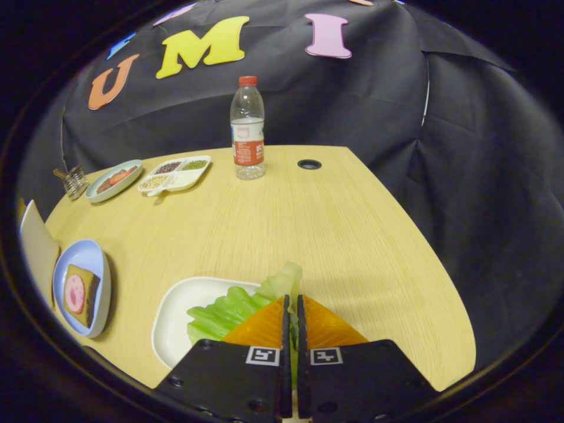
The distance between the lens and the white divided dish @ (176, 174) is 38.9 cm.
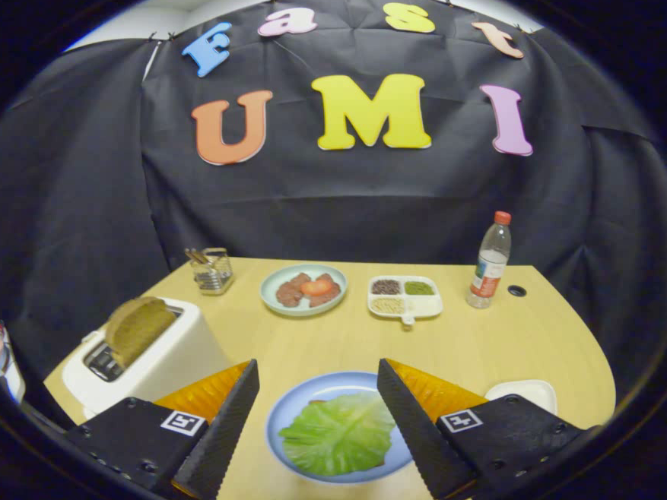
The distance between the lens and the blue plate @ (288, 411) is 24.7 cm.
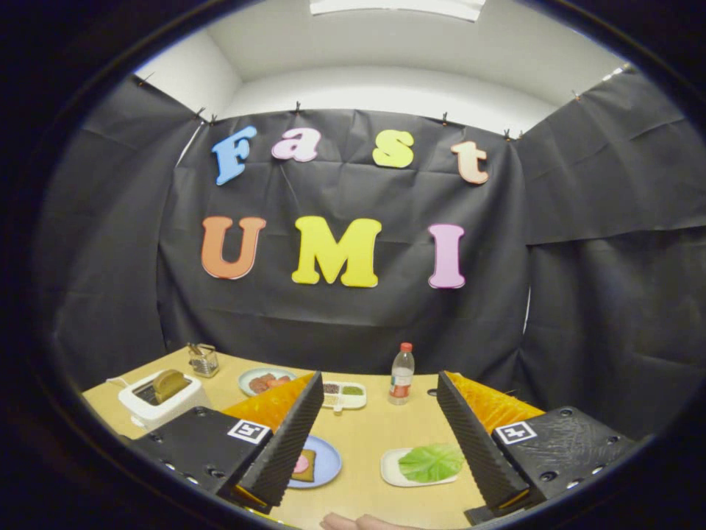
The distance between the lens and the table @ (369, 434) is 42.6 cm.
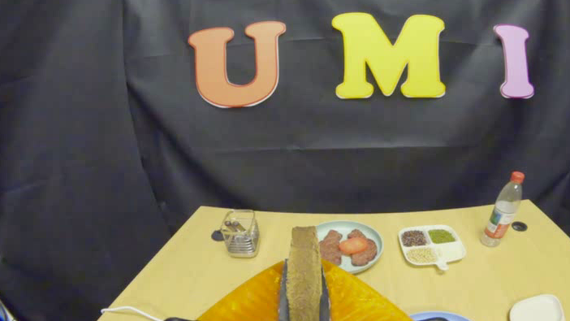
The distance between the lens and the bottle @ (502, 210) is 44.3 cm.
